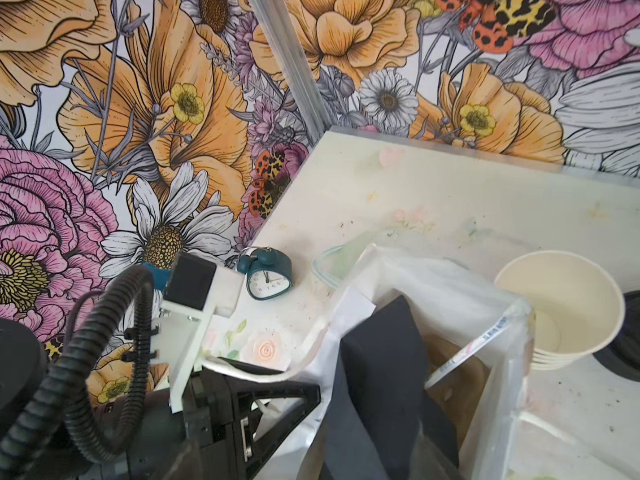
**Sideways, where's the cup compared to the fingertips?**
Right: 23.6 cm

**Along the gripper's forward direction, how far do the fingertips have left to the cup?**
17.6 cm

